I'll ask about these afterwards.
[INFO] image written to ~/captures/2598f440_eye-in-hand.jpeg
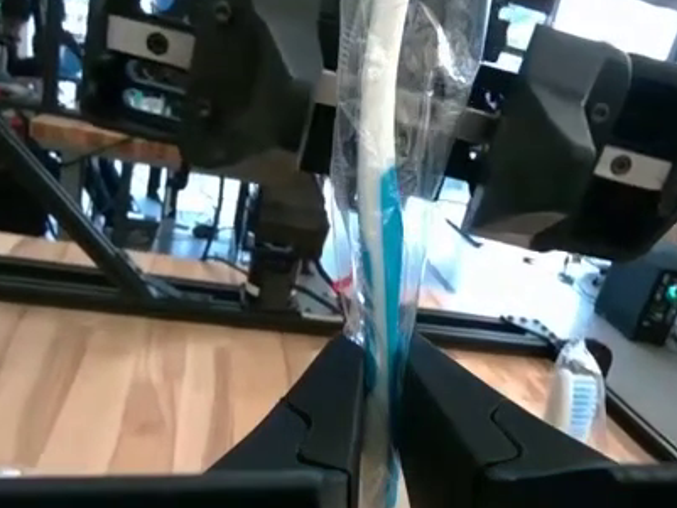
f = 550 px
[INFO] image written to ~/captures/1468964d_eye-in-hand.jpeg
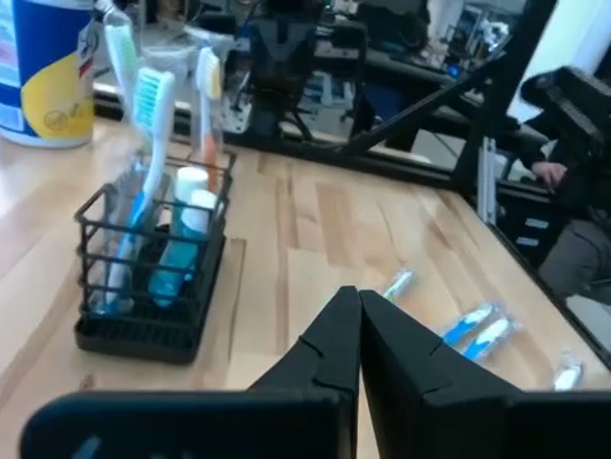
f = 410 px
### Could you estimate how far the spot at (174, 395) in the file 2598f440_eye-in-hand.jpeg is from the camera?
Roughly 45.5 cm.

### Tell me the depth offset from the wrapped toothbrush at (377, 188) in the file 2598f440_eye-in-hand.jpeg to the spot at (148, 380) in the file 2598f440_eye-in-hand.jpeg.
Roughly 36.2 cm.

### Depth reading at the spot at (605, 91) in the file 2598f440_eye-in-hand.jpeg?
Roughly 15.3 cm.

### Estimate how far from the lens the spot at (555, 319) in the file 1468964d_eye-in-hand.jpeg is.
Roughly 42.5 cm.

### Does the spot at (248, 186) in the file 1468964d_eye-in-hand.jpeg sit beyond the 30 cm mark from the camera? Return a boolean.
True

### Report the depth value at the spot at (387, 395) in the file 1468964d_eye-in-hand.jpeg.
Roughly 7.5 cm.

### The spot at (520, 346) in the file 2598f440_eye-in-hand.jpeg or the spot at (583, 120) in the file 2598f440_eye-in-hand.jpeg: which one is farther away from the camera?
The spot at (520, 346) in the file 2598f440_eye-in-hand.jpeg.

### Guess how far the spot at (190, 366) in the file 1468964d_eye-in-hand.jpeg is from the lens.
Roughly 27.0 cm.

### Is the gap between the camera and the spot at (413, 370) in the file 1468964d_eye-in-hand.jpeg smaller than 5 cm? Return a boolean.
False

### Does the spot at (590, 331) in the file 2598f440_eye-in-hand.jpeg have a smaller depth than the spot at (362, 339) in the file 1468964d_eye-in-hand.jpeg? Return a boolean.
False

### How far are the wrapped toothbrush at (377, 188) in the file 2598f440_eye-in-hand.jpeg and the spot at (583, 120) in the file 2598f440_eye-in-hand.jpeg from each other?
Roughly 6.9 cm.

